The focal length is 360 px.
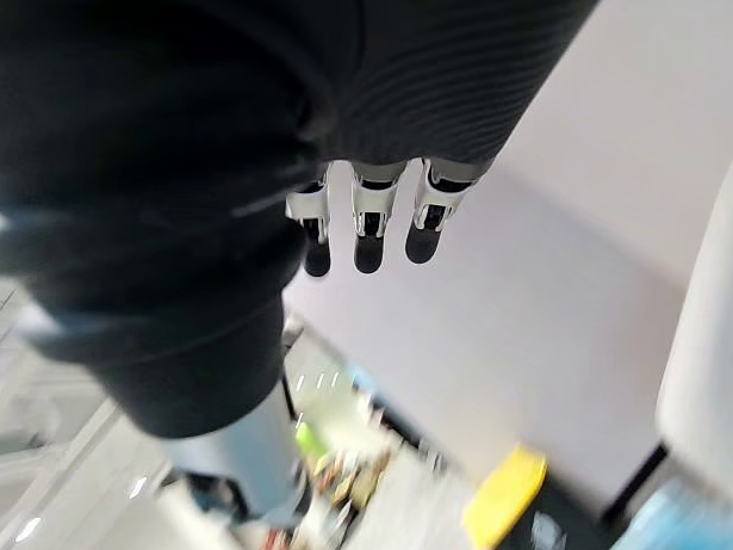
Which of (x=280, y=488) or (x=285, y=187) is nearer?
(x=285, y=187)

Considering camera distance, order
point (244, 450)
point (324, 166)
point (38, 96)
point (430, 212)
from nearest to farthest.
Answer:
point (38, 96)
point (324, 166)
point (244, 450)
point (430, 212)

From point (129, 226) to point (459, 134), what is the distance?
0.050 metres

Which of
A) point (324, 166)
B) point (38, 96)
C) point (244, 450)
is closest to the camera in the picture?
point (38, 96)

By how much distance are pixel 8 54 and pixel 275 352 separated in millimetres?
57

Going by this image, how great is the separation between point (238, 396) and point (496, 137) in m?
0.070

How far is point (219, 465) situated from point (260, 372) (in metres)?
0.034

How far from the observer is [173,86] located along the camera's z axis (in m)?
0.037

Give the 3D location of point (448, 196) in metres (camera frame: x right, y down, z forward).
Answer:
(0.027, -0.026, 0.121)

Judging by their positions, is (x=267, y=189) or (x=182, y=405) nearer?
(x=267, y=189)

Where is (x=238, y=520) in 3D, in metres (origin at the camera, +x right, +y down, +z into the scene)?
(-0.043, 0.084, 0.117)

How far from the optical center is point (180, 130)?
0.130ft

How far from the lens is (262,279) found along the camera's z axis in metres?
0.054

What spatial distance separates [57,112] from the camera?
3.5 cm

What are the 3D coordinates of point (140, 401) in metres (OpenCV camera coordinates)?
(-0.041, 0.023, 0.063)

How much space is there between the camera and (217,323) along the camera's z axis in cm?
5.3

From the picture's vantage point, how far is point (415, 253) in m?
0.158

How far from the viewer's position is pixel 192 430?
7.1cm

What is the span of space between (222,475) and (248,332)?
0.169ft

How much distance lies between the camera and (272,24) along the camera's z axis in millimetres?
39

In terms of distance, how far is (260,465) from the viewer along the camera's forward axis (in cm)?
9.4

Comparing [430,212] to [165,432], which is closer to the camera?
[165,432]
